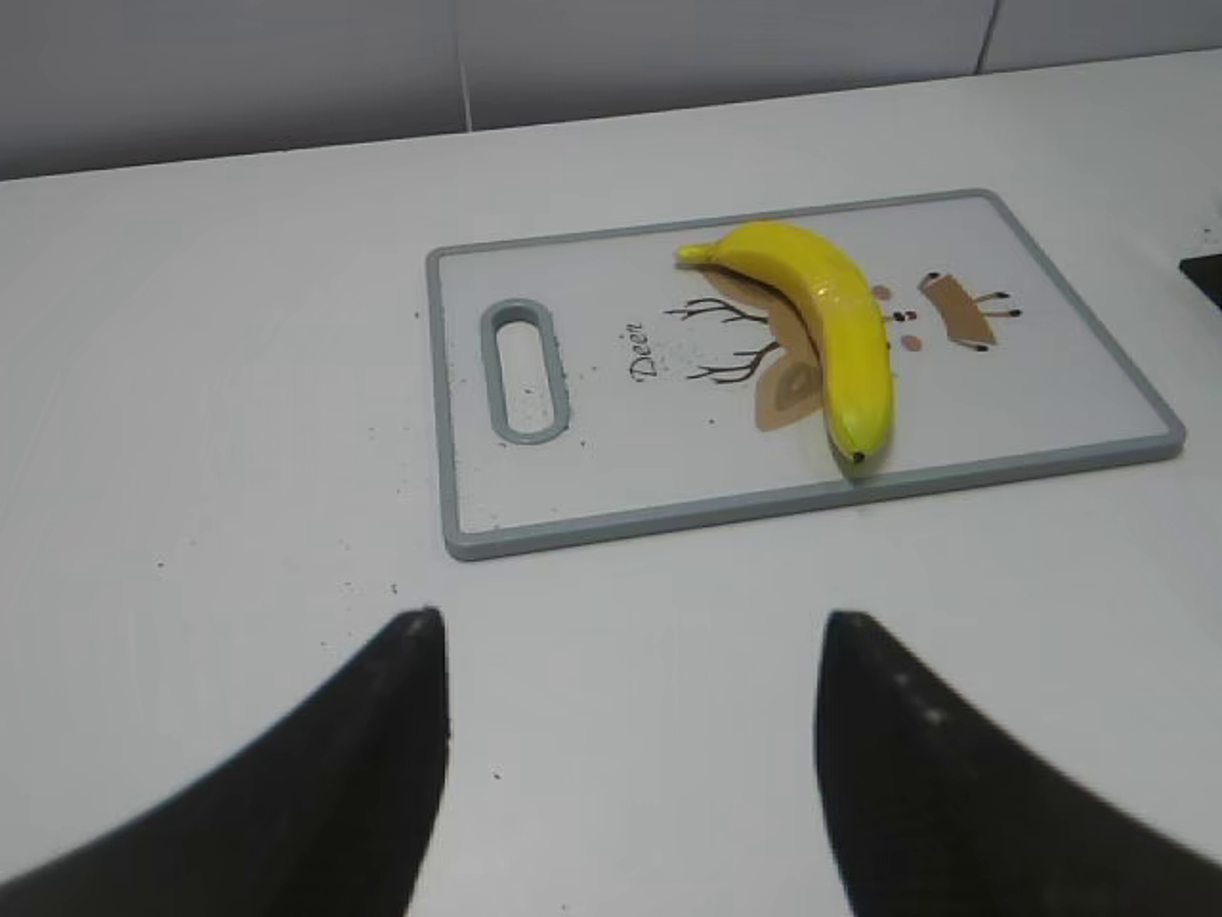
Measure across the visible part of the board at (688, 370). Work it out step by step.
True size ≈ 36.3 cm
Edge pixels: (435, 407), (1091, 312)
Apparent size = √((1091 - 435)² + (407 - 312)²) = 663 px
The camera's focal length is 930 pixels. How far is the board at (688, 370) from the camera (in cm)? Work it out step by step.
Distance = focal length · true size / apparent size = 930 · 36.3 / 663 = 50.9 cm
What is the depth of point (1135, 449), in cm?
45.7
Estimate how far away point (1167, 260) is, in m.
0.566
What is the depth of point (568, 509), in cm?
43.5
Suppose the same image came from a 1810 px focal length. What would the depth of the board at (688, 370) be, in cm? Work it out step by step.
Distance = focal length · true size / apparent size = 1810 · 36.3 / 663 = 99.1 cm
